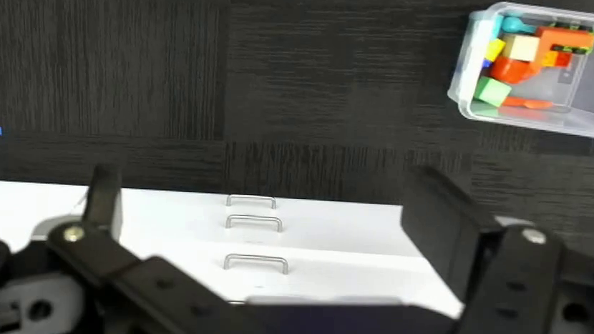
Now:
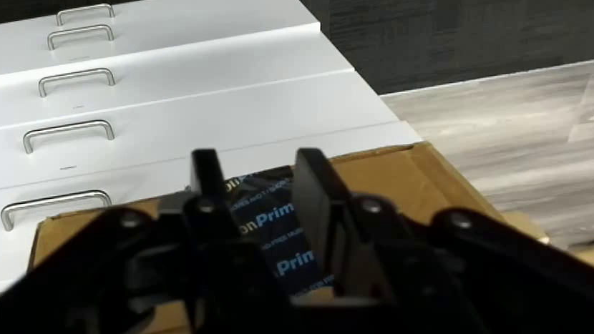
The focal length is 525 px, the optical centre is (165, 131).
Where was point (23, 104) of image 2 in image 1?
[209, 271]
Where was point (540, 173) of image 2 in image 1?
out of view
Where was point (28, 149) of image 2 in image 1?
hidden
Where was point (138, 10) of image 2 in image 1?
[297, 208]
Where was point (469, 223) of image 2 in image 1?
on the gripper
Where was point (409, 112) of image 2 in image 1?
out of view
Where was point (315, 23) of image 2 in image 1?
hidden
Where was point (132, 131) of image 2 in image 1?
hidden
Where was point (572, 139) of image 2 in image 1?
out of view
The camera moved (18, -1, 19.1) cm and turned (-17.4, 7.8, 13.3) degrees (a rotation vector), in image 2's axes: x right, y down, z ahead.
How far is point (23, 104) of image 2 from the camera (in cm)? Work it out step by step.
Match in image 1: (209, 271)
Lens distortion: small
Without the rotation = (209, 271) rotated by (17.4, -7.8, -13.3) degrees = (149, 104)
Shift in x = 149 - 23 = 126 px
Pixels from centre = 149 - 165 = -16 px
Depth = (focal length * move right - pixels from centre * move ahead) / shift = (525 * 18 - (-16) * 19.1) / 126 = (9450 - (-305.6)) / 126 = 9755.6 / 126 = 77.4 cm
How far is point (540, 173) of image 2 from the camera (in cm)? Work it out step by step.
Match in image 1: out of view, so can't triangulate
Depth by eye: about 161.8 cm
